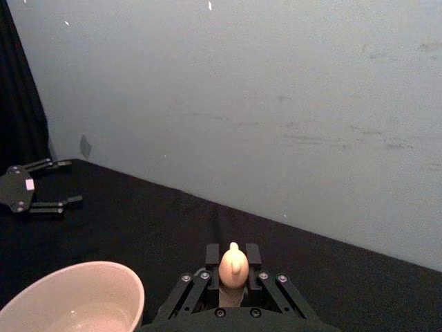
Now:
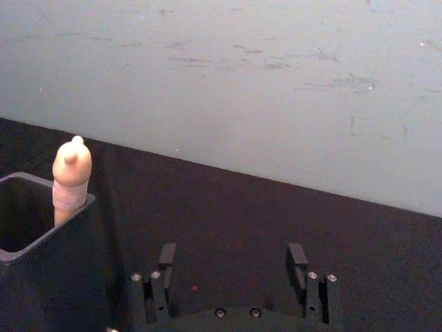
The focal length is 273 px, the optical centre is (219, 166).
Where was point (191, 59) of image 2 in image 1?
[305, 137]
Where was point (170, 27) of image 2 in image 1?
[287, 110]
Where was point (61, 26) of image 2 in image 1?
[190, 108]
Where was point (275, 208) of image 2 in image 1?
[398, 292]
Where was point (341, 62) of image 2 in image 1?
out of view
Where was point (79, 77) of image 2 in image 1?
[199, 147]
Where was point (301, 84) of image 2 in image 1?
[425, 164]
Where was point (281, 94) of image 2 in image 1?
[401, 172]
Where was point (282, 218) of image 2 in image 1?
[409, 305]
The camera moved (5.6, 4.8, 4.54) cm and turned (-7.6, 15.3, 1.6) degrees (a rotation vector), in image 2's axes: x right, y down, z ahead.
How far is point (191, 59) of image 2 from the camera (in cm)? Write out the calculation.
In image 1: (305, 137)
Lens distortion: small
Corrected for the turn = (305, 137) rotated by (7.6, -15.3, -1.6) degrees = (229, 100)
Parallax in y = 100 - 59 = 41 px
Pixels from centre = 100 - 166 = -66 px
Depth = (focal length * move down - pixels from centre * move ahead) / parallax = (273 * 4.8 - (-66) * 4.54) / 41 = (1310.4 - (-299.64)) / 41 = 1610.04 / 41 = 39.3 cm
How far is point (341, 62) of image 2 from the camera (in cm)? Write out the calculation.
In image 1: out of view, so can't triangulate
Depth ~ 32.4 cm
